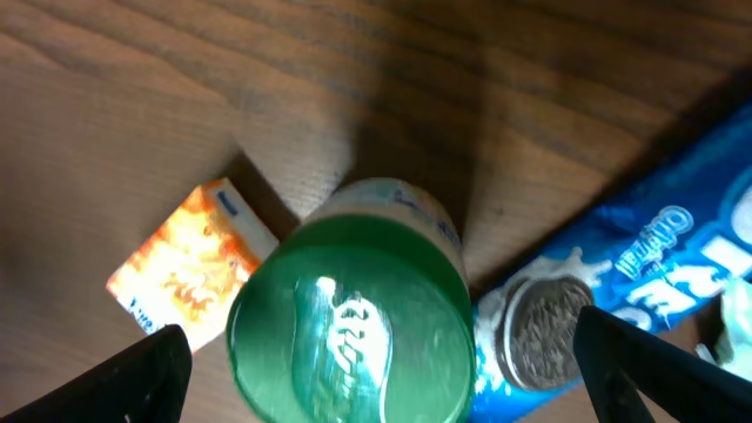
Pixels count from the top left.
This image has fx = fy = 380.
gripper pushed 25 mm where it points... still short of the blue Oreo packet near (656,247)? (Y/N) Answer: Y
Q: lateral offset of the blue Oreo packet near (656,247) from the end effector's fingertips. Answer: right by 4.0 in
